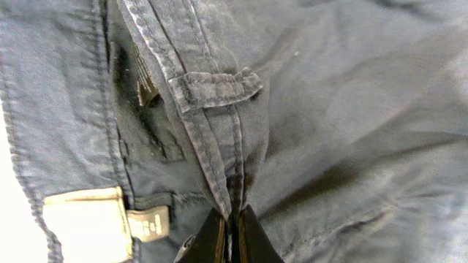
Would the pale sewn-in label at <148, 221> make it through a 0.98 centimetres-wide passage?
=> no
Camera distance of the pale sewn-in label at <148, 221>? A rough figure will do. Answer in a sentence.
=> Seen from the camera, the pale sewn-in label at <148, 221> lies at a depth of 13 centimetres.
